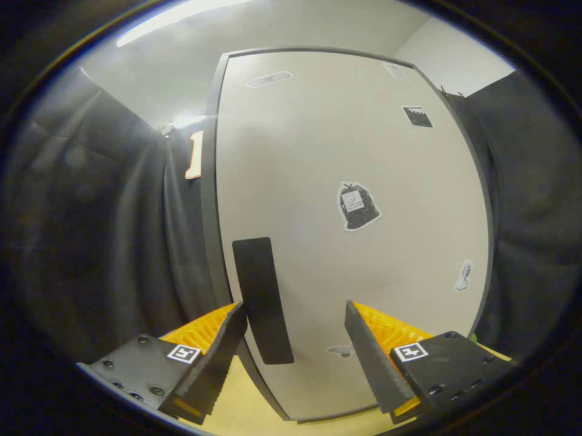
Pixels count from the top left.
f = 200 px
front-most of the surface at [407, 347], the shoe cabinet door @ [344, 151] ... the surface at [407, 347]
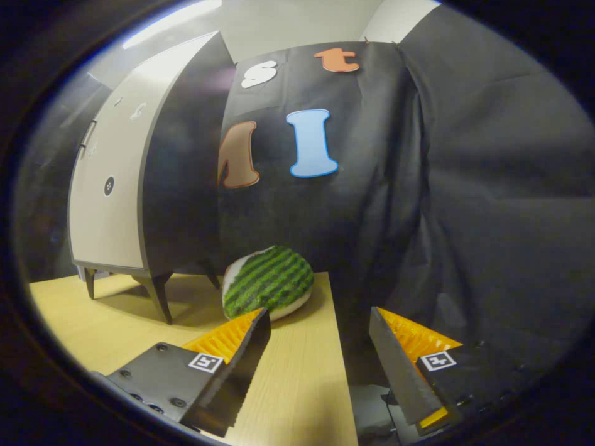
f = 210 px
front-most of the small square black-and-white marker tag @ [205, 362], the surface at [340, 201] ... the small square black-and-white marker tag @ [205, 362]
